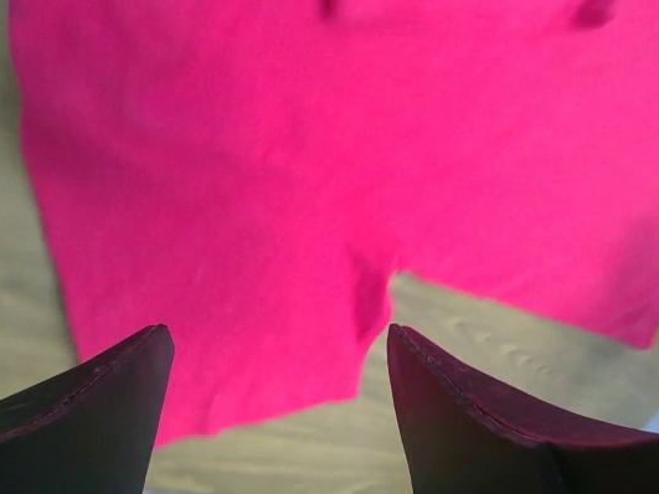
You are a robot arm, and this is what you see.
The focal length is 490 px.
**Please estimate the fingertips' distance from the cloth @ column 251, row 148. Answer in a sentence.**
The cloth @ column 251, row 148 lies roughly 98 millimeters from the fingertips.

